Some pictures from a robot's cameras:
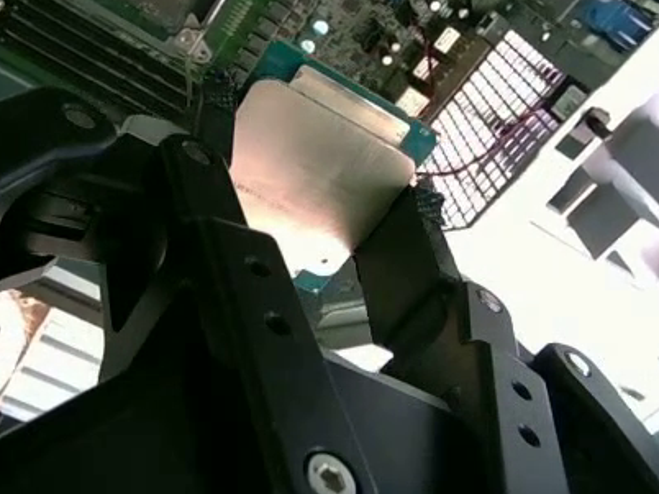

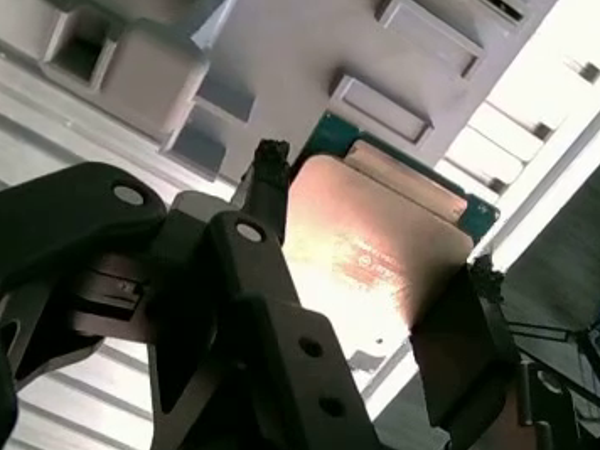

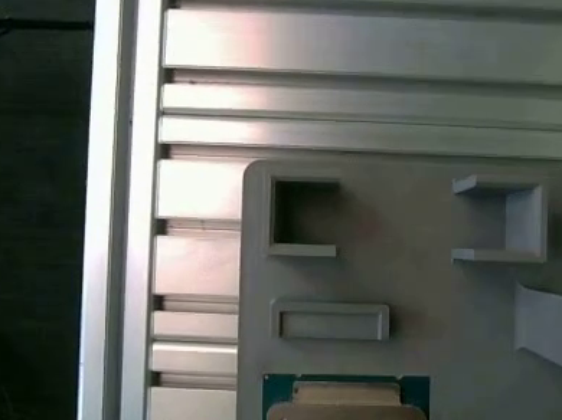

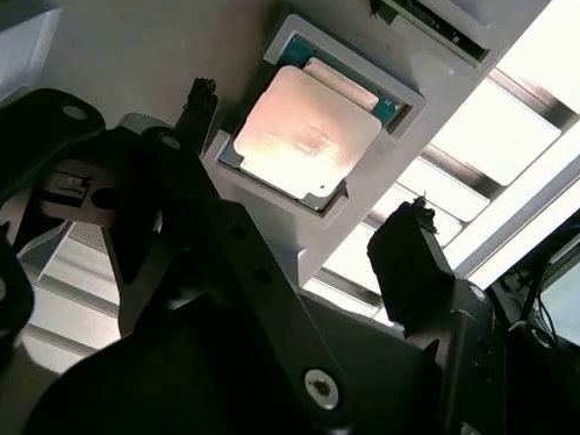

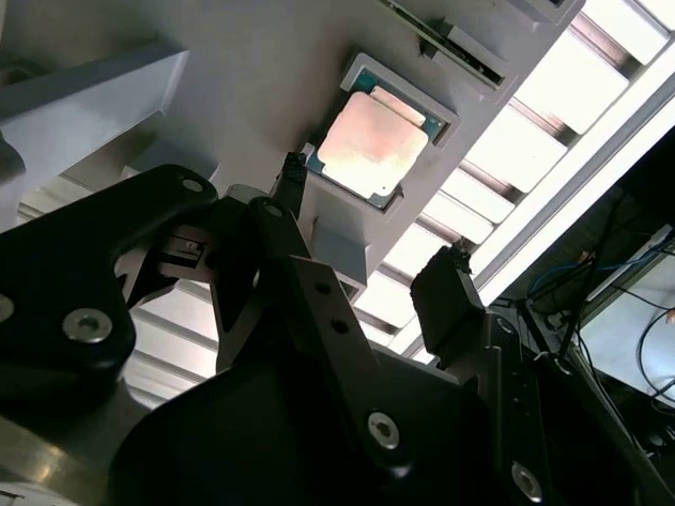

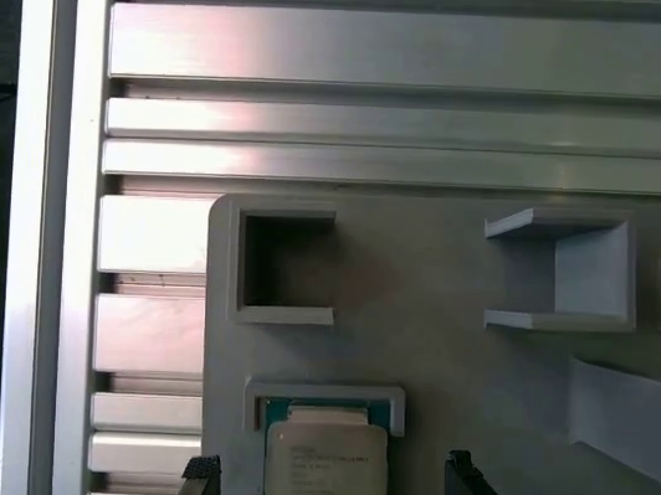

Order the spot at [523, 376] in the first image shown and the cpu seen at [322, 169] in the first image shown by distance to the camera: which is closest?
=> The spot at [523, 376] in the first image shown.
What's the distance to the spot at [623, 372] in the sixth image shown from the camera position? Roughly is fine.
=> 17 cm.
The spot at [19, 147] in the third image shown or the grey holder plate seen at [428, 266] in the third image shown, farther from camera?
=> The spot at [19, 147] in the third image shown.
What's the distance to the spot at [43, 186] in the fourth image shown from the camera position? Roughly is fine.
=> 9 cm.
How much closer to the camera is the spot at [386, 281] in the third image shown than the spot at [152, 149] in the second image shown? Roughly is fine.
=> 11 cm.
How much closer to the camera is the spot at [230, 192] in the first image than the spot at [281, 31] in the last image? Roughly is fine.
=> 10 cm.
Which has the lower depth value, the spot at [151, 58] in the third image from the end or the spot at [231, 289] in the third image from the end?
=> The spot at [231, 289] in the third image from the end.
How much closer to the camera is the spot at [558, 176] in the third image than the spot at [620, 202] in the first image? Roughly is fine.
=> 14 cm.
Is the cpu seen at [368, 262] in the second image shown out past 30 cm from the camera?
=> Nope.
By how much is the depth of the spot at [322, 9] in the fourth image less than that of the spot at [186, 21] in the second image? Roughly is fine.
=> 10 cm.
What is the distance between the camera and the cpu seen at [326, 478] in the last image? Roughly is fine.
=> 17 cm.
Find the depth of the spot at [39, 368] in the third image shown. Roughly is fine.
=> 116 cm.
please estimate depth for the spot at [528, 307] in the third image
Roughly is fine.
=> 27 cm.
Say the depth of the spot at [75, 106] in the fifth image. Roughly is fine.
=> 12 cm.
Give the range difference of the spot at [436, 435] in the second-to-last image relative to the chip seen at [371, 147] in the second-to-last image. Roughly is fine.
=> -13 cm.
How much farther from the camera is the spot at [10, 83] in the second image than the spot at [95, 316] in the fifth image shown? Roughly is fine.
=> 32 cm.
